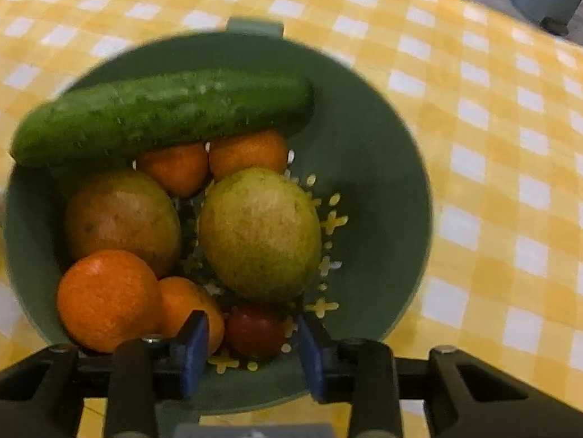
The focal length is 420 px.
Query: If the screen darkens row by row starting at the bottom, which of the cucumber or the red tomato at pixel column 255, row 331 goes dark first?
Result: the red tomato
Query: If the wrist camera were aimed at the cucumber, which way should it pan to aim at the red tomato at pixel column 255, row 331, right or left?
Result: right
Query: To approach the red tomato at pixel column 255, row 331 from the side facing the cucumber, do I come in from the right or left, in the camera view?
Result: left
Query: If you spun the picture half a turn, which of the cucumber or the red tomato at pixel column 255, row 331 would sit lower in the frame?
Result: the cucumber
